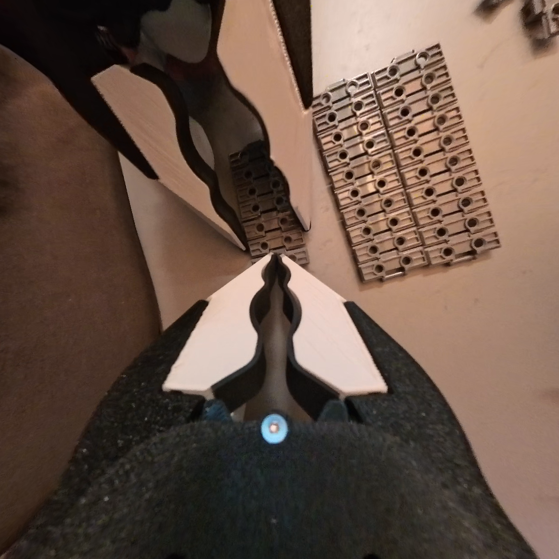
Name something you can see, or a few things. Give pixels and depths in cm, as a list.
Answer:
- strip (266, 211): 15.8 cm

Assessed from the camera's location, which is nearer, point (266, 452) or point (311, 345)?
point (266, 452)

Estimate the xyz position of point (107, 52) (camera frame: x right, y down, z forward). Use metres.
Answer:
(-0.063, -0.083, 0.086)

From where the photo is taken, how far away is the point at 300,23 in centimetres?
8.2

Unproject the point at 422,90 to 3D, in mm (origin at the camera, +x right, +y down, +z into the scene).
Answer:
(82, -109, 135)

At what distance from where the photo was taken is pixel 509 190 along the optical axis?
13.5 cm

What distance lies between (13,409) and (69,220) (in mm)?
116

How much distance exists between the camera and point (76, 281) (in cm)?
15.7

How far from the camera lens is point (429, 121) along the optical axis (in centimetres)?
13.4

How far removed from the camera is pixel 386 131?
0.140 meters

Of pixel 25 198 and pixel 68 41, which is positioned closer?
pixel 68 41

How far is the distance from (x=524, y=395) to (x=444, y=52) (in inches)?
8.16

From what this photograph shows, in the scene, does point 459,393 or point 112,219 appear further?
point 112,219

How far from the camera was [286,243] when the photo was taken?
0.517 feet

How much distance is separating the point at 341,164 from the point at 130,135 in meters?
0.112

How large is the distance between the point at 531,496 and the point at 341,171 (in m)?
0.228

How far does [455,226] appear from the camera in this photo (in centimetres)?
13.5

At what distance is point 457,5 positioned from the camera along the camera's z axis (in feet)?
0.439
